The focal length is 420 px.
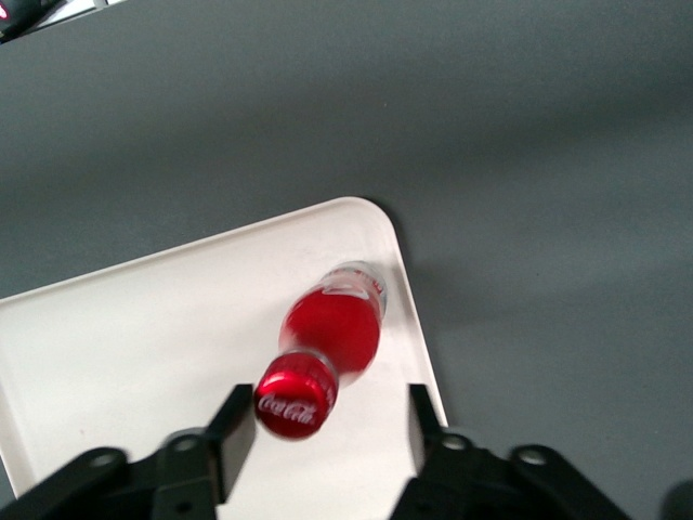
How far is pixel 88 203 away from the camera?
326 mm

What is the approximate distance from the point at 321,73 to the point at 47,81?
0.214 m

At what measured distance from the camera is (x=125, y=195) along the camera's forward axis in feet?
1.061

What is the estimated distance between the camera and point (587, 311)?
304mm

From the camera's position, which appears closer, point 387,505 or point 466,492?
point 466,492

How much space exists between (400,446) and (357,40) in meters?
0.306

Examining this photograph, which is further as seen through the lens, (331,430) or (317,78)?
(331,430)

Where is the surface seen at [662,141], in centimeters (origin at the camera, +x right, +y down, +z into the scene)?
(21.7, -8.3, 28.8)

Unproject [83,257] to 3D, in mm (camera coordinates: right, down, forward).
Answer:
(-214, -3, 331)

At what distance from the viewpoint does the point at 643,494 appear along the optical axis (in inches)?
12.37

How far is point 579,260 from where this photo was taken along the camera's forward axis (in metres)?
0.301

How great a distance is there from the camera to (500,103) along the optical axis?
295 mm

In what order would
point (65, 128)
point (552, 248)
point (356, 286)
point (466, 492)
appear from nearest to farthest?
point (466, 492)
point (356, 286)
point (552, 248)
point (65, 128)

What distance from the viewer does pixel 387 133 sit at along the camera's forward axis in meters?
0.303

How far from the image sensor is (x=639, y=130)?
0.289 m

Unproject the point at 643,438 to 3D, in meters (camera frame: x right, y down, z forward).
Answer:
(0.219, 0.133, 0.310)

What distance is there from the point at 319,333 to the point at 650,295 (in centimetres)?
25.7

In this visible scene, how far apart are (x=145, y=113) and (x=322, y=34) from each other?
0.480 feet

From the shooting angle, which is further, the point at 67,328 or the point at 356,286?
the point at 67,328

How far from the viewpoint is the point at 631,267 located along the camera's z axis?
29.8cm

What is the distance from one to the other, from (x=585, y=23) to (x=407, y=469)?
0.349 m

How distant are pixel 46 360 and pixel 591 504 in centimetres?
39.8

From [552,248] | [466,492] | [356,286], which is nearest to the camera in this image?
[466,492]
